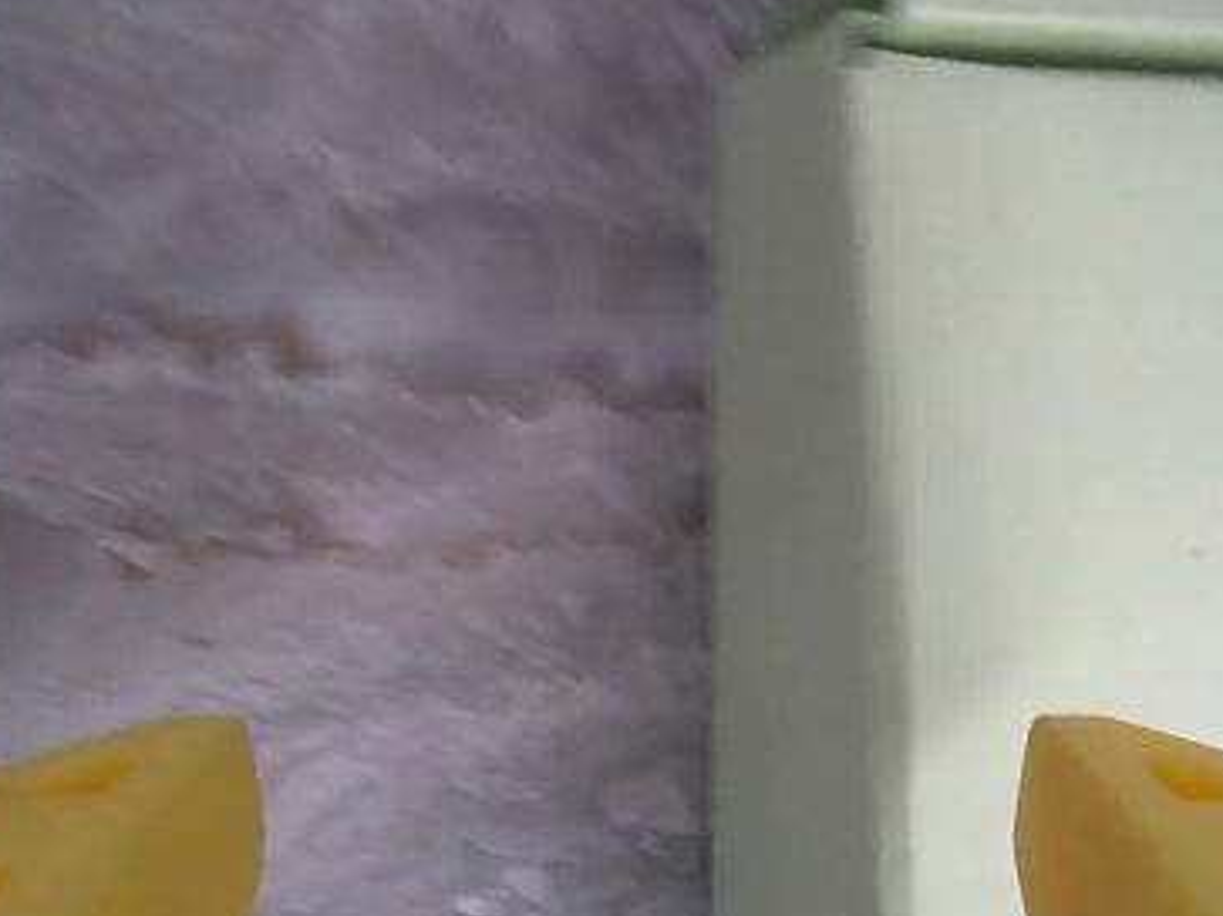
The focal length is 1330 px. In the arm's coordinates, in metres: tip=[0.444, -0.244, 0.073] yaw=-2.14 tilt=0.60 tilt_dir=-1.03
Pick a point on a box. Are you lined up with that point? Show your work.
Box: pixel (1211, 429)
Going straight down, the gripper lands at: (500, 657)
Offset right in the picture ≈ 0.056 m
Offset up in the picture ≈ 0.025 m
Picture right, in the arm's axes = (cos(yaw), sin(yaw)) = (cos(-2.14), sin(-2.14)) = (-0.539, -0.842)
Picture up, in the arm's axes = (-sin(yaw), cos(yaw)) = (0.842, -0.539)
Move = offset right × picture right + offset up × picture up = 0.056 × (-0.539, -0.842) + 0.025 × (0.842, -0.539) = (-0.009, -0.061) m
Goal = tip + move = (0.444, -0.244) + (-0.009, -0.061) = (0.435, -0.305) m
Distance to move = √((-0.009)² + (-0.061)²) = 0.062 m
Lined up (within 0.02 m)? 0.062 ≥ 0.02, so no
